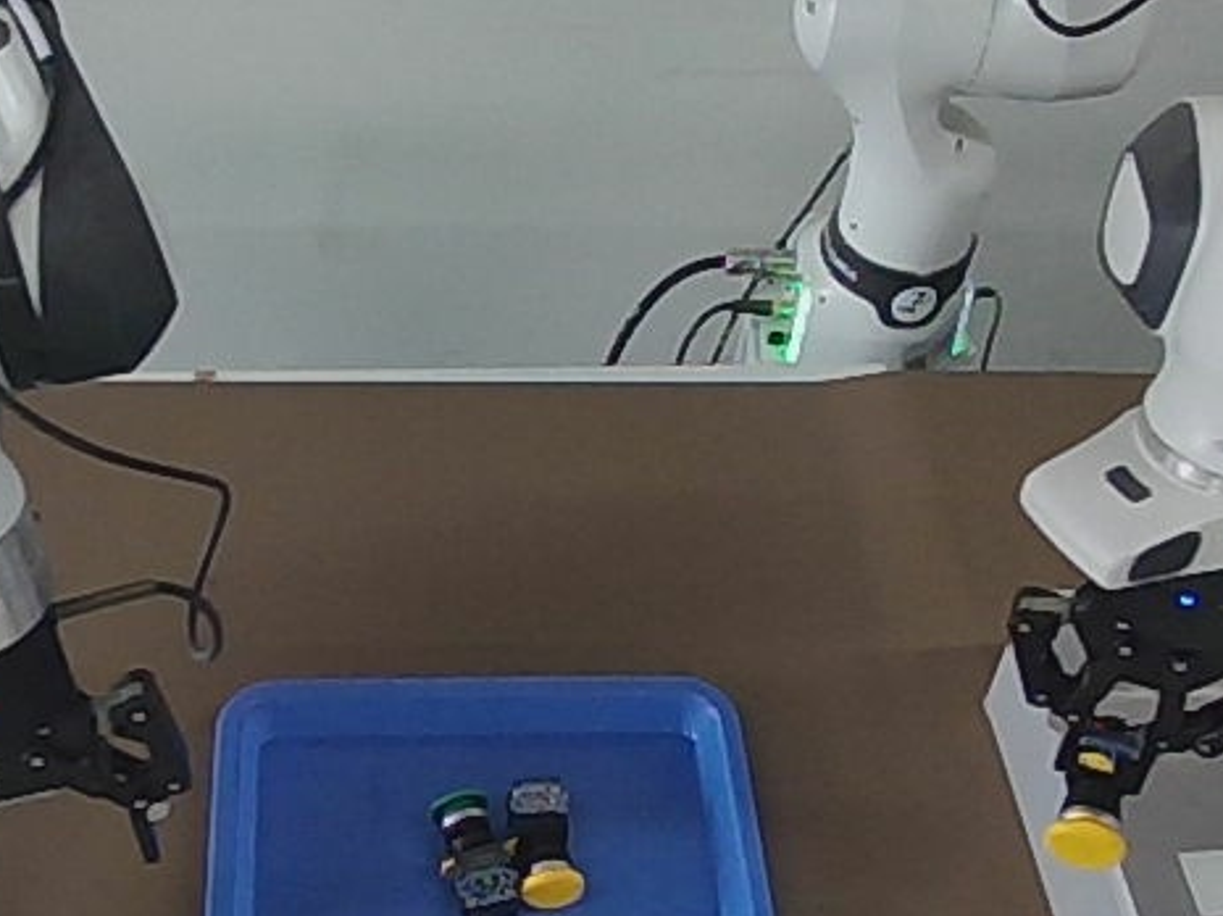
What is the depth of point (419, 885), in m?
0.985
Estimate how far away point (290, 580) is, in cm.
113.0
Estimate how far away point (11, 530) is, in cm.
63.9
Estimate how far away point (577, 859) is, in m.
0.982
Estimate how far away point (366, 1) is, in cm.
167.8
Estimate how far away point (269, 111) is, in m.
1.777
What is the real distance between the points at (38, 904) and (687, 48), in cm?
123.6
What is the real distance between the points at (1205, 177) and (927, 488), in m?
0.523
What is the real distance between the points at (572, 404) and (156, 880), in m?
0.506
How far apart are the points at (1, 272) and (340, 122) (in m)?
1.236
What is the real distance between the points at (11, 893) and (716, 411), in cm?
63.6
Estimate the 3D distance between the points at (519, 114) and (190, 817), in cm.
109.3
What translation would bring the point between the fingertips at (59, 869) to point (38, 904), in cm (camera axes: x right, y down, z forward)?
-5.2, 4.0, 17.5
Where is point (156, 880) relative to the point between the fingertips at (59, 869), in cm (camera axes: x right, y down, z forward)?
1.7, 2.7, 18.7
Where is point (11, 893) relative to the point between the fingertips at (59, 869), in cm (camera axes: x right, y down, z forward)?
-6.9, 3.4, 18.0
